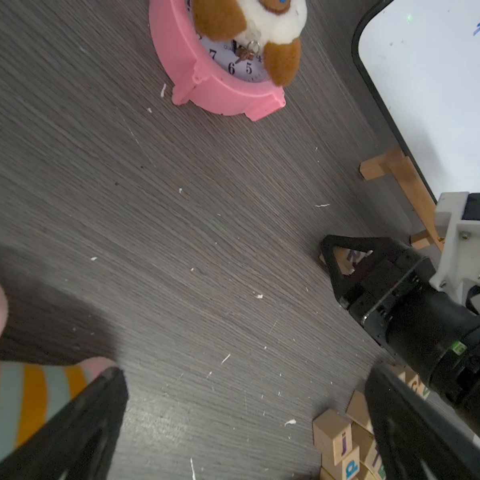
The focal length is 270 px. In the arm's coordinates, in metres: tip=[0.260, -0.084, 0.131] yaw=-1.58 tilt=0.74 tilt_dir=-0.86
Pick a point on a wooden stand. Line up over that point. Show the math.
Wooden stand: pixel (392, 162)
Going straight down, the gripper lands at: (145, 307)
Offset right in the picture ≈ 0.237 m
Offset up in the picture ≈ 0.116 m
Picture right, in the arm's axes = (cos(yaw), sin(yaw)) = (cos(-1.58), sin(-1.58)) = (-0.009, -1.000)
Picture up, in the arm's axes = (-sin(yaw), cos(yaw)) = (1.000, -0.009)
Move = offset right · picture right + offset up · picture up = 0.237 · (-0.009, -1.000) + 0.116 · (1.000, -0.009) = (0.114, -0.238) m
New position = tip + move = (0.260, -0.084) + (0.114, -0.238) = (0.374, -0.322) m
Length of the move = √(0.114² + (-0.238)²) = 0.264 m
Lined up before the move (within 0.02 m)? 0.264 ≥ 0.02, so no
